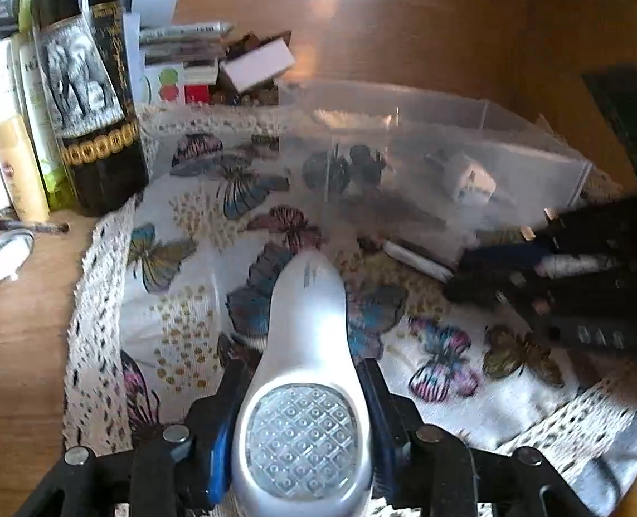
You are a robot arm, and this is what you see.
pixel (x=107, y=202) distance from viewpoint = 23 centimeters
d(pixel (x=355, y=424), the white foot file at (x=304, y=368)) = 2 centimeters
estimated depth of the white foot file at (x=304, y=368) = 9 centimeters
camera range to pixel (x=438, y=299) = 18 centimeters
